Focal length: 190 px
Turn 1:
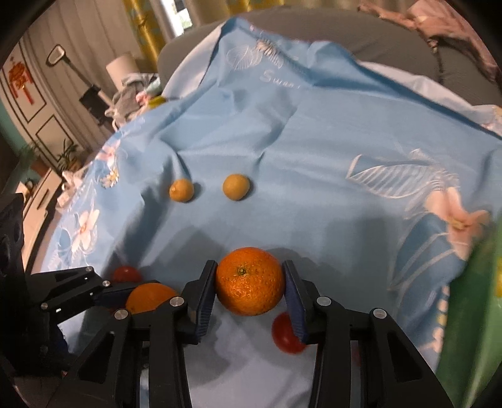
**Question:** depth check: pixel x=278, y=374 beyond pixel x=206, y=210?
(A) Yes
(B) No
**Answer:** (B) No

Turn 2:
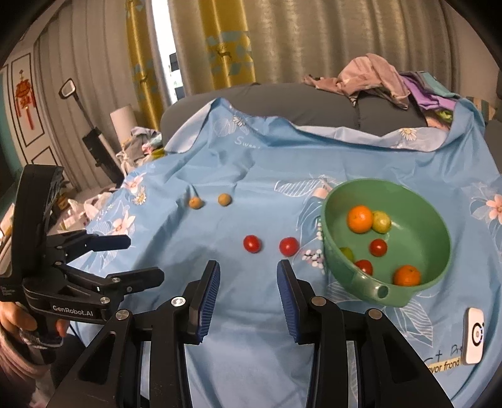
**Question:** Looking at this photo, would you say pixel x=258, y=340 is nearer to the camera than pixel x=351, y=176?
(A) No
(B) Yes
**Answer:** (B) Yes

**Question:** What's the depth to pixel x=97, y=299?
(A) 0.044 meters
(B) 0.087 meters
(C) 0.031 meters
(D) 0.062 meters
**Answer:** (B) 0.087 meters

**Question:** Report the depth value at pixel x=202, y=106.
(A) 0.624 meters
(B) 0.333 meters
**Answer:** (A) 0.624 meters

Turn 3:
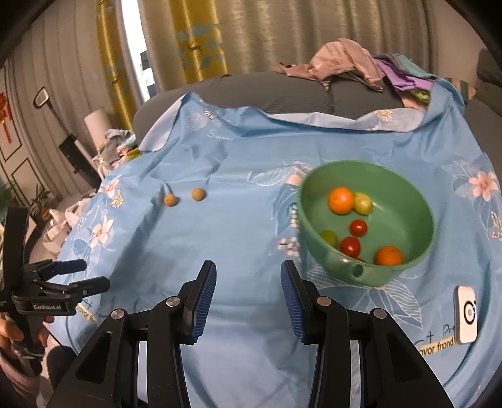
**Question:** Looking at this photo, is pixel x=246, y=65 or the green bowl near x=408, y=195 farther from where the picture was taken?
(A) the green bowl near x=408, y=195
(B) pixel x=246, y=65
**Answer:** (B) pixel x=246, y=65

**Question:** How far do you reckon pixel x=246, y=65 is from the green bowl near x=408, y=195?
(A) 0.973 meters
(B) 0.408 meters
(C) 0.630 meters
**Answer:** (A) 0.973 meters

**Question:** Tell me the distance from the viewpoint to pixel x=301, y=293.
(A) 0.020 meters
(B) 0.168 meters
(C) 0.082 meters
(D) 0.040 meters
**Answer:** (C) 0.082 meters

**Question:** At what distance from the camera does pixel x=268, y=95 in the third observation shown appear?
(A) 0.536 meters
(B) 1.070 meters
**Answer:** (A) 0.536 meters

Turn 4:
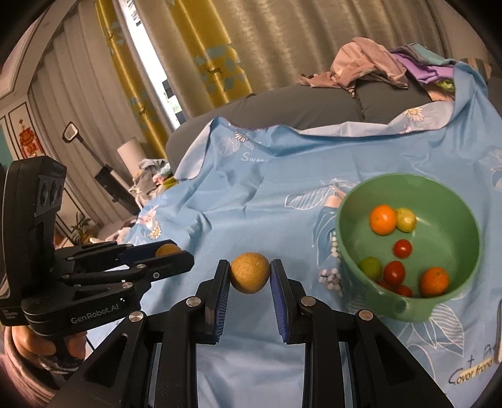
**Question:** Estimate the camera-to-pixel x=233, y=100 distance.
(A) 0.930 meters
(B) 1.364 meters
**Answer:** (A) 0.930 meters

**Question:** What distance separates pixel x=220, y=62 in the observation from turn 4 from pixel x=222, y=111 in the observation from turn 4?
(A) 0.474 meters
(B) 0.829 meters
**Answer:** (A) 0.474 meters

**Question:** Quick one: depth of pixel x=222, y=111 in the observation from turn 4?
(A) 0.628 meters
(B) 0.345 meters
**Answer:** (A) 0.628 meters

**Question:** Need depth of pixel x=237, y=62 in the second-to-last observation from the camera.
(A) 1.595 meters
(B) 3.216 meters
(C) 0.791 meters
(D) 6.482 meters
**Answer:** (C) 0.791 meters

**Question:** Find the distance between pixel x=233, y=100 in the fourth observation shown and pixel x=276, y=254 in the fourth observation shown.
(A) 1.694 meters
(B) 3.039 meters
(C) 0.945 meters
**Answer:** (C) 0.945 meters

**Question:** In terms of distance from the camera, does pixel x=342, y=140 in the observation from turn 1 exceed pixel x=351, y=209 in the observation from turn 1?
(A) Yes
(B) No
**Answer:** (A) Yes

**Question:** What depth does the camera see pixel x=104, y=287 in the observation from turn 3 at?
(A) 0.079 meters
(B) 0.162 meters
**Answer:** (B) 0.162 meters

